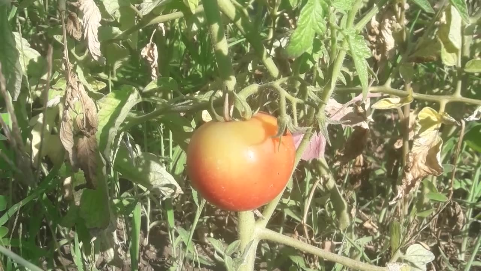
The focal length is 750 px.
Give the depth of the tomato at pixel column 240, row 162 relative to the camera.
A) 45.3 cm B) 360.7 cm C) 180.6 cm D) 90.4 cm
Answer:
A) 45.3 cm
What distance is the curled dry leaf at pixel column 422, row 152 from the camera at?
A) 25.9 cm B) 56.4 cm
Answer:
B) 56.4 cm
Give me the range from the camera to point column 202, row 167.
A) 98.2 cm B) 21.5 cm C) 45.9 cm D) 209.8 cm
Answer:
C) 45.9 cm
